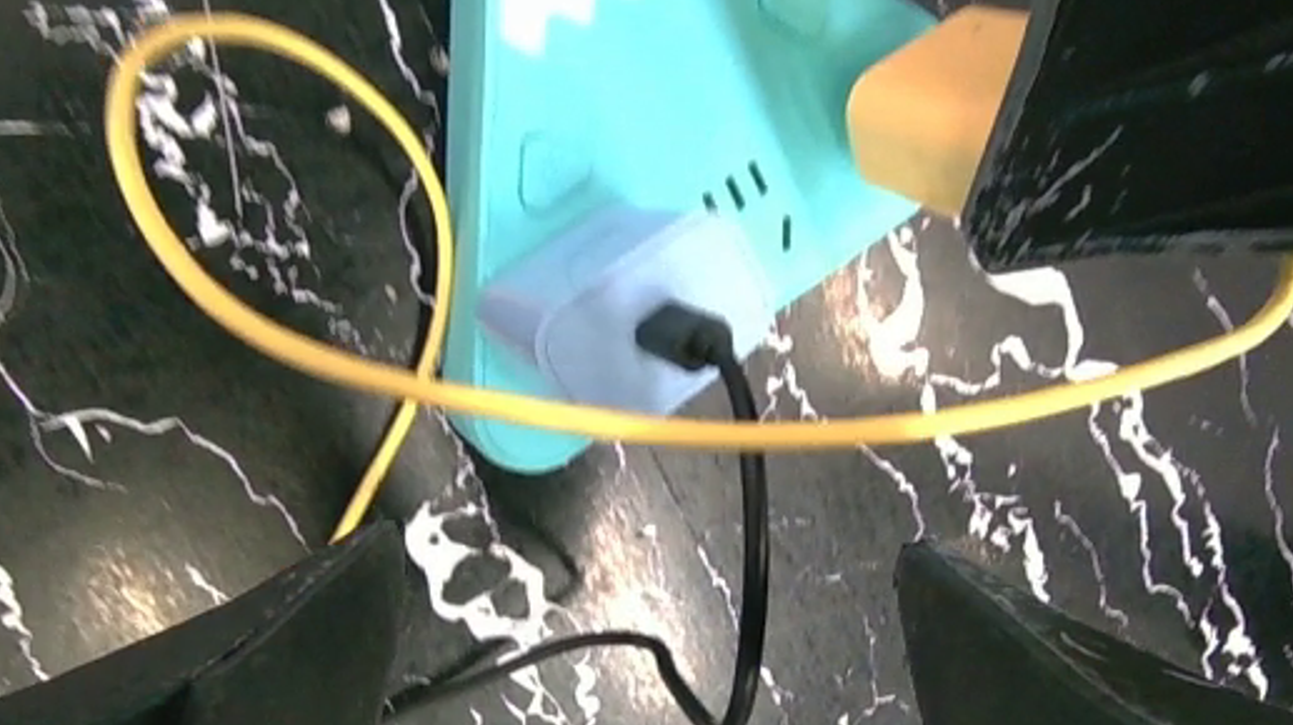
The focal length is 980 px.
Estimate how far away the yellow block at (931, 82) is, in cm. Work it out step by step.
True span ≈ 3.8 cm
Endpoints: (893, 192), (956, 13)
Span in pixels = √((956 - 893)² + (192 - 13)²) = 190 px
Depth = focal length · true span / span in pixels = 980 · 3.8 / 190 = 19.6 cm
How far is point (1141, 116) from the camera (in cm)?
13.7
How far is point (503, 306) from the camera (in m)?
0.18
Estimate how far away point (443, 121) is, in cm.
22.6
